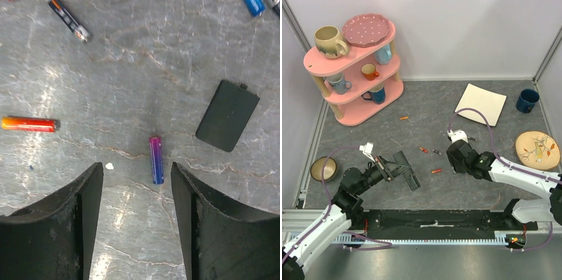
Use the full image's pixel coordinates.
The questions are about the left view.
finger-to-purple battery at <156, 160> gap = 54 millimeters
